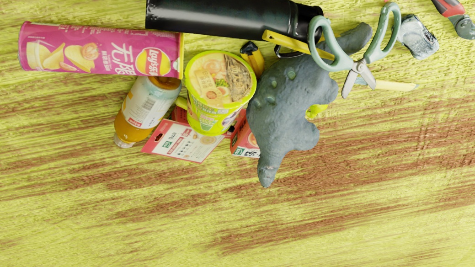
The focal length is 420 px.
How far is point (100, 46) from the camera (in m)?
0.57
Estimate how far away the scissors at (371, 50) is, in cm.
62.6
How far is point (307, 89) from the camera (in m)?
0.67
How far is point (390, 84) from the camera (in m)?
0.74
